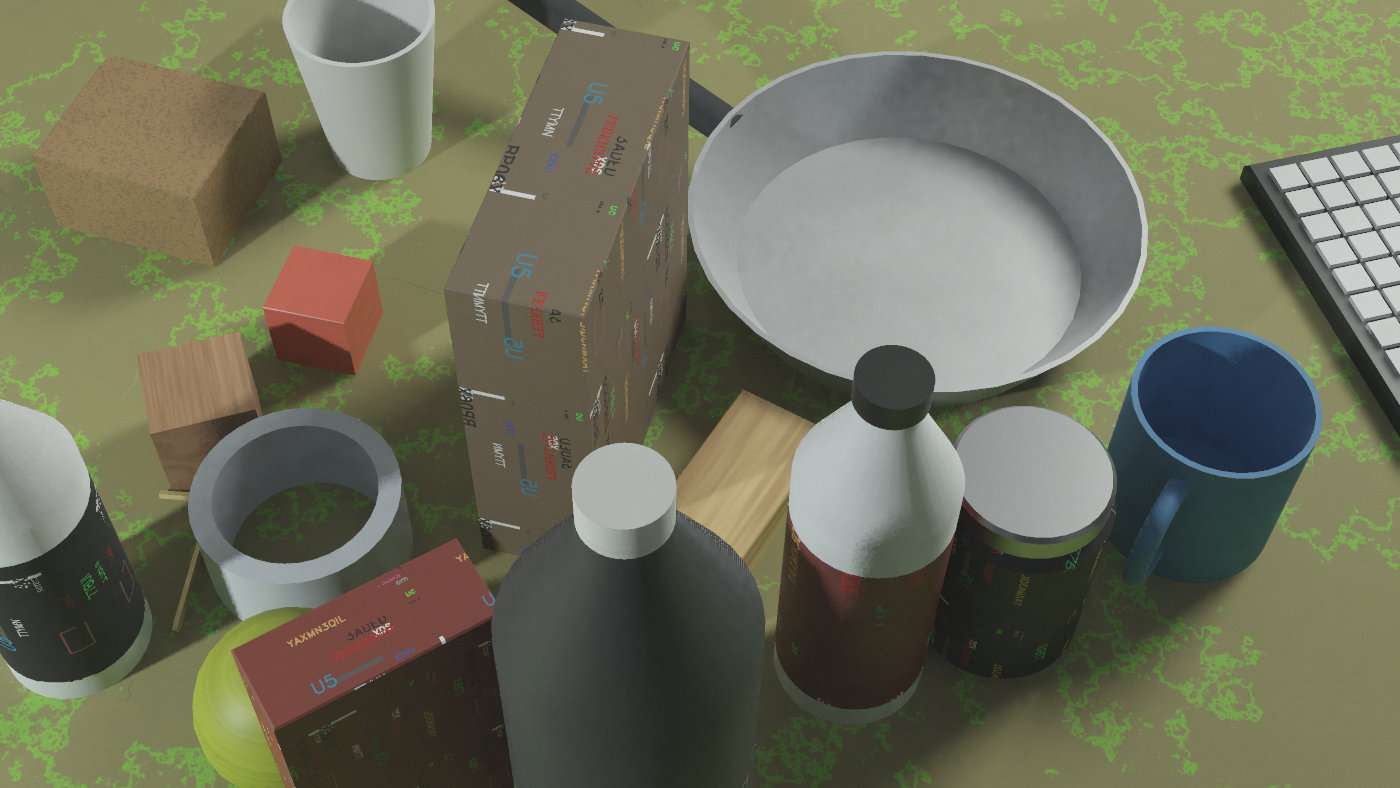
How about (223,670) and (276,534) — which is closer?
(223,670)

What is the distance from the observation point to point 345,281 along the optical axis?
0.913m

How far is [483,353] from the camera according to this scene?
2.436 ft

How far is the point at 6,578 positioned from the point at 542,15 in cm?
44.2

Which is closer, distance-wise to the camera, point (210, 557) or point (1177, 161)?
point (210, 557)

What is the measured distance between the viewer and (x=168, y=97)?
3.191 ft

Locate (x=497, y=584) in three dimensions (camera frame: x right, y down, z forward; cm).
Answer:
(-9.6, 9.0, 85.8)

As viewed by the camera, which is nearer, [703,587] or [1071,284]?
[703,587]

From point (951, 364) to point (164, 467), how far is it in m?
0.396

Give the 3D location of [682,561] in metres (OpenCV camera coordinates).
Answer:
(-0.005, 0.050, 0.539)

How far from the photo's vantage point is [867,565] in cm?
70.7

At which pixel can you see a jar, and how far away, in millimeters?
(1023, 541), 739 millimeters

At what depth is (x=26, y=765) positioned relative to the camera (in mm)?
799

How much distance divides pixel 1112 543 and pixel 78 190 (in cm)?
56.3

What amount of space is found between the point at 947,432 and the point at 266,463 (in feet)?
1.104

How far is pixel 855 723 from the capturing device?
2.677 ft

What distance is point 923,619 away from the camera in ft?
2.495

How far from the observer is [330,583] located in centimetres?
80.9
